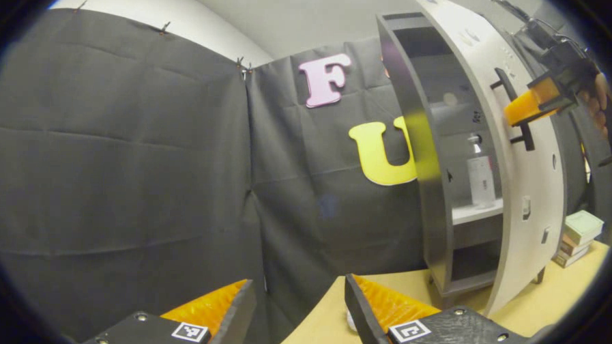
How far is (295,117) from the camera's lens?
122.3 centimetres

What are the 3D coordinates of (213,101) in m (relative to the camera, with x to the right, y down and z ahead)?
(-0.542, -0.473, 1.144)

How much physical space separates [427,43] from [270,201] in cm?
114.8

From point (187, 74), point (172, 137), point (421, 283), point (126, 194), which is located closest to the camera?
point (126, 194)

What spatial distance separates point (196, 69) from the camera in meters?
1.056

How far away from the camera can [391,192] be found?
3.189 ft

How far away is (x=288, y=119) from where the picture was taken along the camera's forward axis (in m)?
1.233

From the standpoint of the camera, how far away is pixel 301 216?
3.651ft

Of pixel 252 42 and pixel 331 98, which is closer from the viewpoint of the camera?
pixel 331 98

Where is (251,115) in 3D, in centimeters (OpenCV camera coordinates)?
(-35.1, -41.2, 133.4)

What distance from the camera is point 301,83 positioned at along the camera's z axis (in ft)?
4.131

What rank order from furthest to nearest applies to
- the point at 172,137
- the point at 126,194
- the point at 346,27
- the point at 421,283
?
the point at 346,27 > the point at 172,137 > the point at 421,283 > the point at 126,194

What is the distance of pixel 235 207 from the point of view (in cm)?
106.7

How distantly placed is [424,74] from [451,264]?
32.75 inches

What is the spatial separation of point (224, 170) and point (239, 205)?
226mm

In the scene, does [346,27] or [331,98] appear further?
[346,27]

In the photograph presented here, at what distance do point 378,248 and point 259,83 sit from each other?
137.2 centimetres

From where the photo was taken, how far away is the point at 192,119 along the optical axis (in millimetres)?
976

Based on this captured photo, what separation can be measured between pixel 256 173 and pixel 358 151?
581 mm

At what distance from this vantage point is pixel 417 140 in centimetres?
63.3

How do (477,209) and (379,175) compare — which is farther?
(379,175)

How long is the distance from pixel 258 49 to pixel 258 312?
355.7 centimetres

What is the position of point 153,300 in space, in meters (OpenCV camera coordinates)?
(-0.559, 0.548, 0.522)
